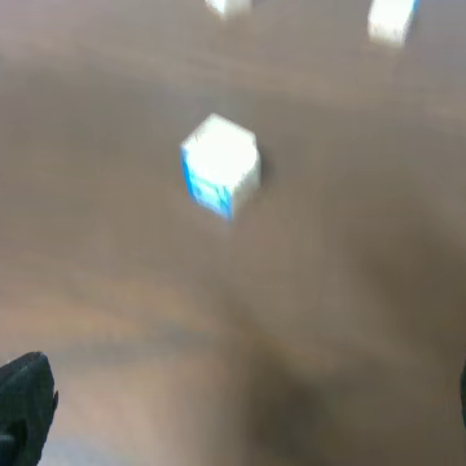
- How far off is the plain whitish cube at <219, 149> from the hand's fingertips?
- 15.5 cm.
